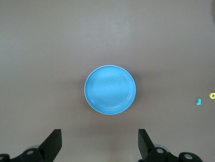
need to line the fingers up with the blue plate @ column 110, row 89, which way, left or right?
right
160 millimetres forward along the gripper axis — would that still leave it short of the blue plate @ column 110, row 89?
yes
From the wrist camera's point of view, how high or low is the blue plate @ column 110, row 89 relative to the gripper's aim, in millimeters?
3 millimetres up
